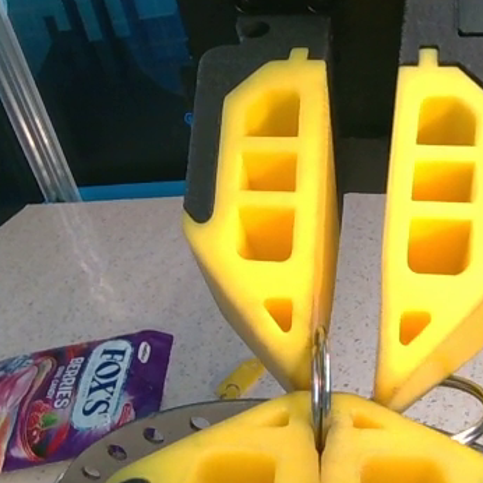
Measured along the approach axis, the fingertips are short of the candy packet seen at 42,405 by 9.1 inches.
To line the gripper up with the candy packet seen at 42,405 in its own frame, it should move 8.3 inches to the left and 9.1 inches down.
